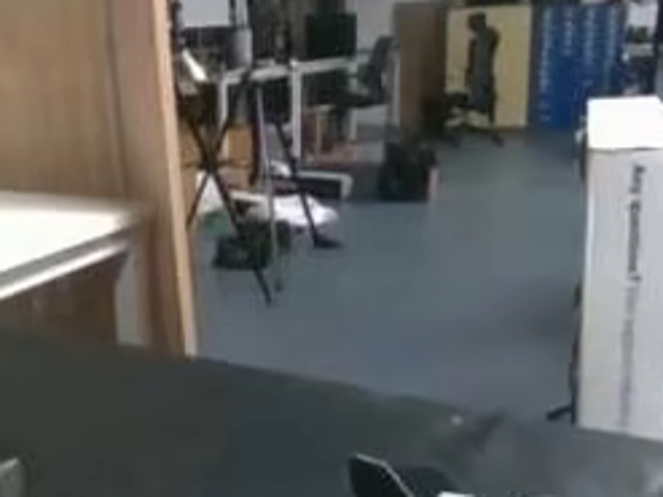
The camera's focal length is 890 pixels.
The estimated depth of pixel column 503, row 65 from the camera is 713.9 centimeters.
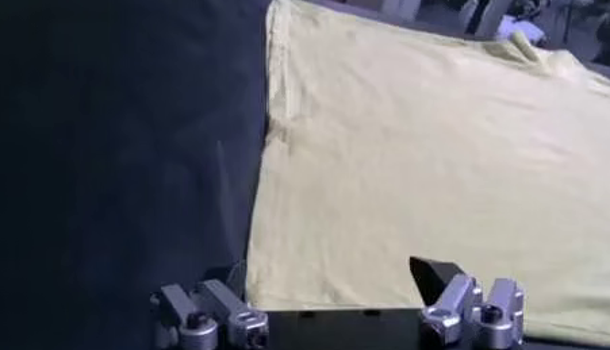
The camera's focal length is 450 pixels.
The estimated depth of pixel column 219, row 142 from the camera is 34.1 centimeters.
